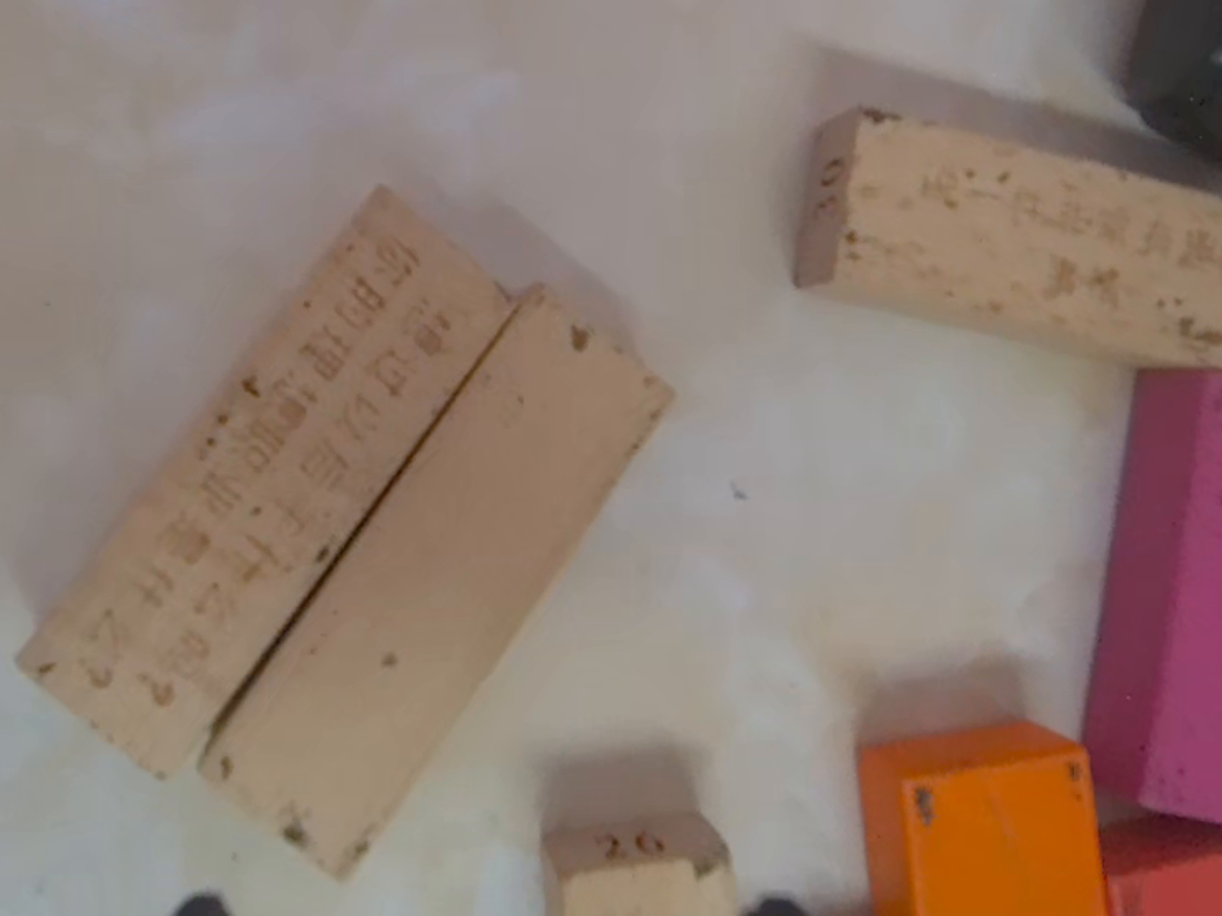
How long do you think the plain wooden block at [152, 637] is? 7.5 centimetres
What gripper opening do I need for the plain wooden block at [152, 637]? 2.5 centimetres
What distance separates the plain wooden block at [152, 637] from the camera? 14.5 centimetres
